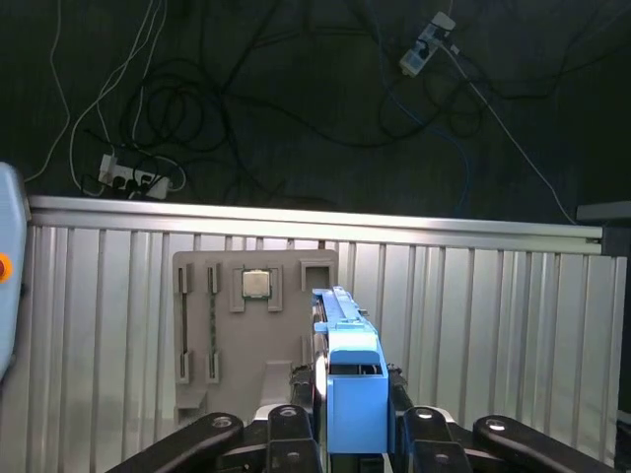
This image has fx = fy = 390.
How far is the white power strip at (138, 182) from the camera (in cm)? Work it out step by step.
True size ≈ 22.8 cm
Edge pixels: (100, 167), (166, 193)
Size in the image = sqrt((166 - 100)^2 + (193 - 167)^2) = 71 px
Distance from the camera = focal length * true size / size in the image = 390 * 22.8 / 71 = 125.2 cm
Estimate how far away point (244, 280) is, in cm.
48.0
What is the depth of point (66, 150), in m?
1.307
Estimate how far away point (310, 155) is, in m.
1.311
